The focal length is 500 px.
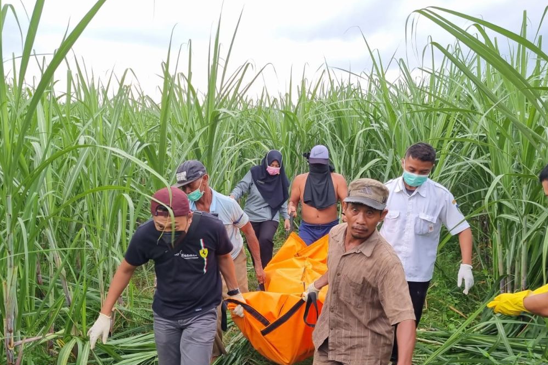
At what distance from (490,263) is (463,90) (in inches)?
61.4

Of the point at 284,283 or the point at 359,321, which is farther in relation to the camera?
the point at 284,283

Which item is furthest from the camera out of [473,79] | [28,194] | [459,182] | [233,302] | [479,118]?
[459,182]

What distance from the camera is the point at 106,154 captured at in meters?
3.01

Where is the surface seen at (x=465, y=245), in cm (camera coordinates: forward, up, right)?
(301, -38, 114)

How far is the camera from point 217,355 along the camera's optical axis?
3134mm

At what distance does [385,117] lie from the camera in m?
4.60

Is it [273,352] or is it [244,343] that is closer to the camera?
[273,352]

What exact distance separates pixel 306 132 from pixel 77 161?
3.40 m

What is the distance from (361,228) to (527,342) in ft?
4.82

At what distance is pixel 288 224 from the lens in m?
4.68

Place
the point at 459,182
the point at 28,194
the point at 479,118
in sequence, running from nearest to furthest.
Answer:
1. the point at 28,194
2. the point at 479,118
3. the point at 459,182

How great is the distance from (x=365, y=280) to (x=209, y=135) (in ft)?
4.77

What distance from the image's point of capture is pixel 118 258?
2727 millimetres

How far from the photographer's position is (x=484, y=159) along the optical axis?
356cm

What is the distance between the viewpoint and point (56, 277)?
2.36m

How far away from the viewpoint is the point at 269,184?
4607 mm

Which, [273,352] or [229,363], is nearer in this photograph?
[273,352]

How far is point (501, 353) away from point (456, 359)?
0.83ft

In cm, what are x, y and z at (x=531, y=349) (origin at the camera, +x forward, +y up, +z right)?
(280, -93, 143)

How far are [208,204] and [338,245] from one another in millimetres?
1262

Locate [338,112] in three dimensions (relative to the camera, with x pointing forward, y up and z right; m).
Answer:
(5.63, 0.79, 0.72)

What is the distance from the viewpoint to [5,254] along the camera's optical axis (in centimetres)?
216
